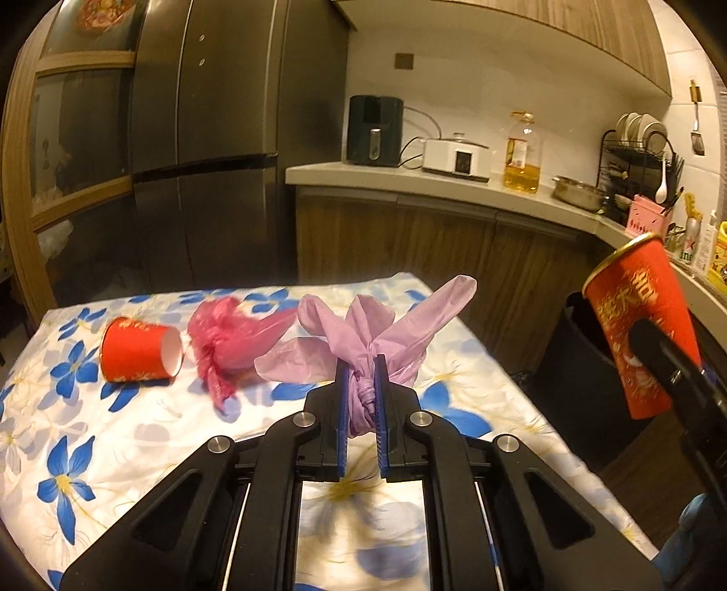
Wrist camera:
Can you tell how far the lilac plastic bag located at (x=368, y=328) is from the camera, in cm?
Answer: around 15.4 centimeters
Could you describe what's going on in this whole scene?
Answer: This is a kitchen seen through a wide-angle camera, with a table in front covered by a white cloth with blue flowers. Plastic bags and a red cup are at the table, while black robotic jaws reach in from the bottom and another dark gripper-like part at the right is by a second red cup. Behind them are a tall dark fridge, wood-look cabinets and a counter holding appliances, a bottle of yellow liquid and a dish rack.
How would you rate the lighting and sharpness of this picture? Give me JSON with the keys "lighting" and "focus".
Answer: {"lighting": "warm indoor light, bright enough to see clearly, with a darker area at lower right", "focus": "mostly clear, slightly soft"}
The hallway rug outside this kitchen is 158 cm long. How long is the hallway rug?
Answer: 158 cm
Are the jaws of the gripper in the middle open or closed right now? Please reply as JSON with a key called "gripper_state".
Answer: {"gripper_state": "mostly closed"}
